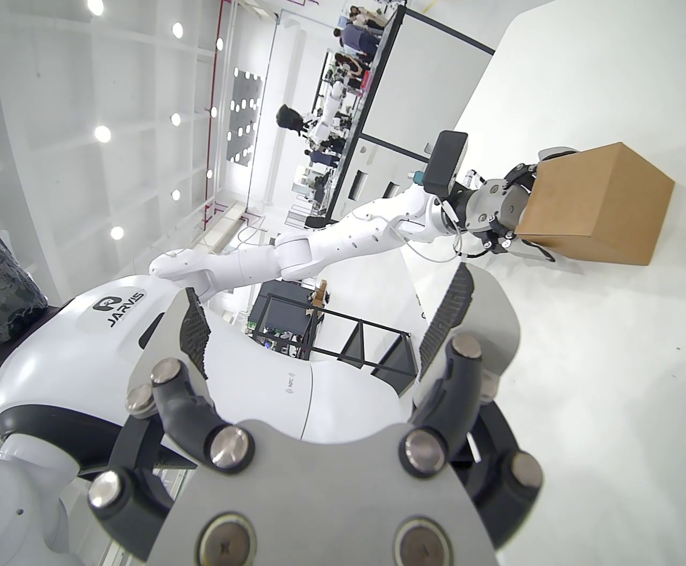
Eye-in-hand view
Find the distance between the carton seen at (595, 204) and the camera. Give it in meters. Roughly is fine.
I'd say 0.20 meters.
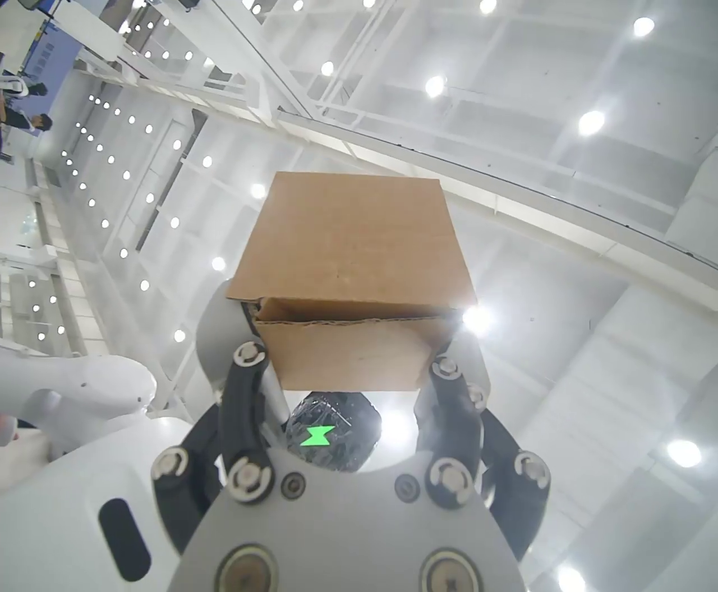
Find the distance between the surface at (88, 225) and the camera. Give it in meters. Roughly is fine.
I'd say 6.15 meters.
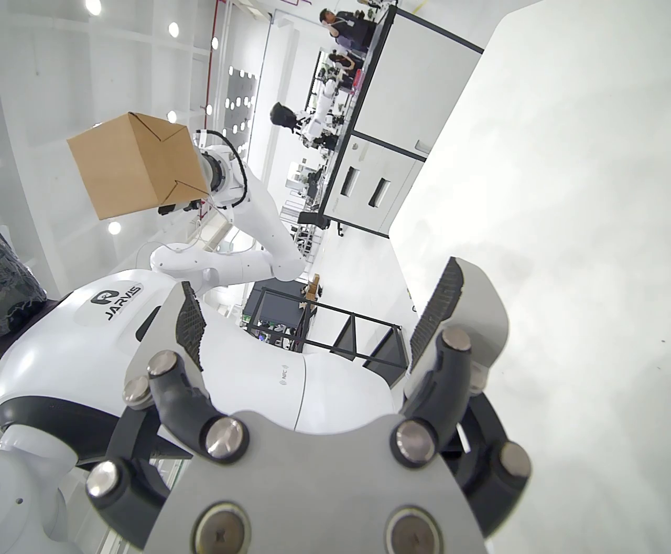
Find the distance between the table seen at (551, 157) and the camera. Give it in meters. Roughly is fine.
I'd say 0.32 meters.
